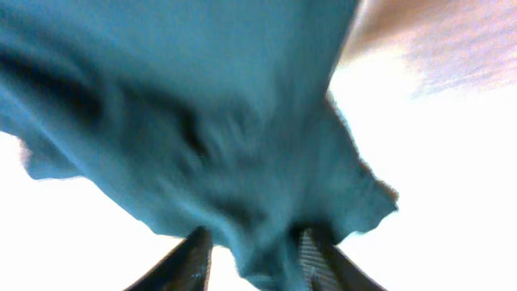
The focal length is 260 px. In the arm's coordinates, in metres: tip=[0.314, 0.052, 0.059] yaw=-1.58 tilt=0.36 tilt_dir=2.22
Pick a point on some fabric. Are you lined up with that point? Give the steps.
Fabric: pixel (164, 103)
Going straight down, the gripper lands at: (287, 149)
Error right in the image ≈ -0.069 m
Error up in the image ≈ 0.017 m
Image right, in the arm's axes = (cos(yaw), sin(yaw)) = (cos(-1.58), sin(-1.58)) = (-0.009, -1.000)
Image up, in the arm's axes = (-sin(yaw), cos(yaw)) = (1.000, -0.009)
Move = error right * image right + error up * image up = -0.069 * (-0.009, -1.000) + 0.017 * (1.000, -0.009) = (0.018, 0.069) m
Target = tip + move = (0.314, 0.052) + (0.018, 0.069) = (0.332, 0.121) m
Length of the move = sqrt(0.018^2 + 0.069^2) = 0.071 m
Lined up (within 0.02 m)? 0.071 >= 0.02, so no
